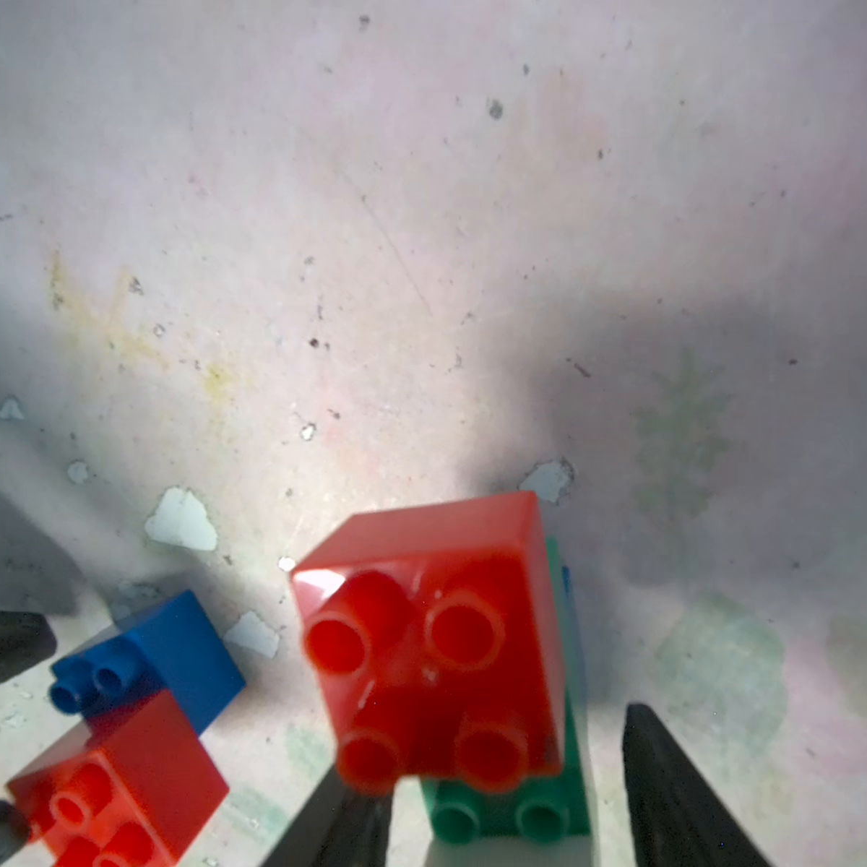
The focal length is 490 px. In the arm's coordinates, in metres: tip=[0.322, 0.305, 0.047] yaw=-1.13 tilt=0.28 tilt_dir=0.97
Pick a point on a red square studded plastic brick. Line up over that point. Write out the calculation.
Red square studded plastic brick: at (122, 792)
Going straight down, the gripper lands at: (514, 623)
Gap right in the picture ≈ -0.082 m
Gap up in the picture ≈ -0.023 m
Picture right, in the arm's axes = (cos(yaw), sin(yaw)) = (cos(-1.13), sin(-1.13)) = (0.427, -0.904)
Picture up, in the arm's axes = (-sin(yaw), cos(yaw)) = (0.904, 0.427)
Move = gap right * picture right + gap up * picture up = -0.082 * (0.427, -0.904) + (-0.023) * (0.904, 0.427) = (-0.056, 0.064) m
Goal = tip + move = (0.322, 0.305) + (-0.056, 0.064) = (0.266, 0.369) m
Distance to move = sqrt((-0.056)^2 + 0.064^2) = 0.085 m
Lined up to begin with (within 0.02 m)? 0.085 >= 0.02, so no
